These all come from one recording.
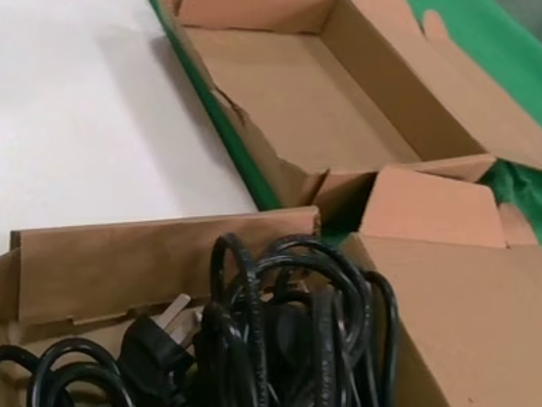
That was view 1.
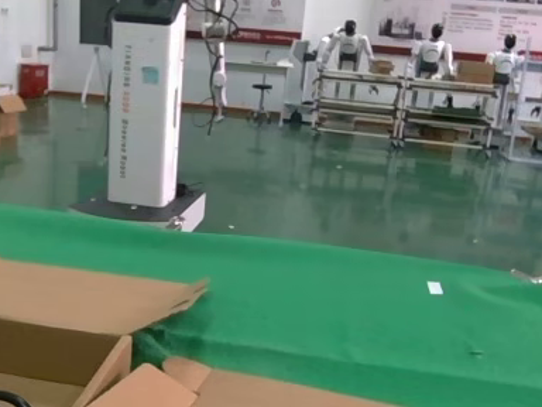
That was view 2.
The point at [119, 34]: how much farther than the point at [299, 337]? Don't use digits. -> One thousand eight hundred seventy-one millimetres.
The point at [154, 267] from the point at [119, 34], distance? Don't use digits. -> One thousand nine hundred ninety-two millimetres.
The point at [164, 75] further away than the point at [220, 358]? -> Yes.
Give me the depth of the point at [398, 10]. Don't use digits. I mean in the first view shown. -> Six hundred forty-four millimetres.
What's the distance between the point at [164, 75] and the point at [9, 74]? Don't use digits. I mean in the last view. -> Four thousand nine hundred thirty-eight millimetres.
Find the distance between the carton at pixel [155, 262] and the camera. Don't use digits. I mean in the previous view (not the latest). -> Two hundred eighty-six millimetres.
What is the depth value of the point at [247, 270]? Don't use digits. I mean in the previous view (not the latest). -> Two hundred sixty millimetres.
